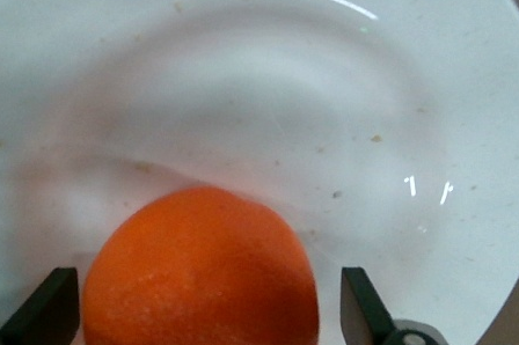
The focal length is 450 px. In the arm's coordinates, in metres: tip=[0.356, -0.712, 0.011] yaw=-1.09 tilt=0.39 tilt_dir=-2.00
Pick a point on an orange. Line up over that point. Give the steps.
Orange: pixel (200, 287)
Going straight down, the gripper lands at: (210, 277)
Gap right in the picture ≈ -0.007 m
Gap up in the picture ≈ 0.025 m (measured in the arm's xy plane; from this camera angle, the point appears below the landing spot)
Picture right, in the arm's axes = (cos(yaw), sin(yaw)) = (cos(-1.09), sin(-1.09)) = (0.462, -0.887)
Picture up, in the arm's axes = (-sin(yaw), cos(yaw)) = (0.887, 0.462)
Move = gap right × picture right + gap up × picture up = -0.007 × (0.462, -0.887) + 0.025 × (0.887, 0.462) = (0.019, 0.018) m
Target = tip + move = (0.356, -0.712) + (0.019, 0.018) = (0.375, -0.694) m
Distance to move = √(0.019² + 0.018²) = 0.026 m
Lined up already (within 0.02 m)? 0.026 ≥ 0.02, so no
